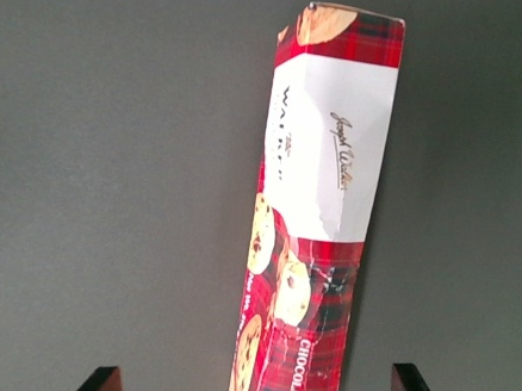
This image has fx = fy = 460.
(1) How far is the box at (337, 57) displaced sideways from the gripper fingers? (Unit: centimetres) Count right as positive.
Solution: 3.2
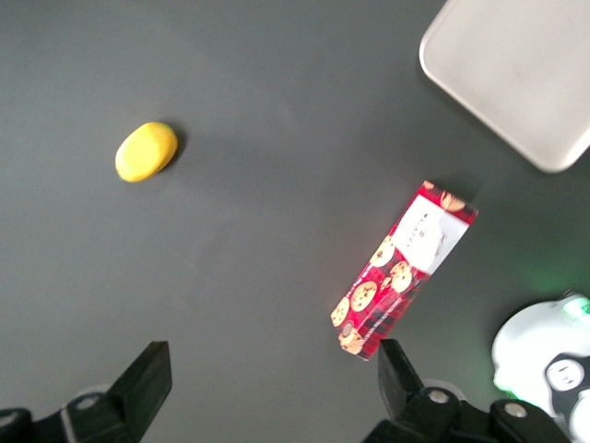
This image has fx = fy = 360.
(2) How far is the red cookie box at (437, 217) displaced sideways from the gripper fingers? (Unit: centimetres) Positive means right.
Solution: 17.6
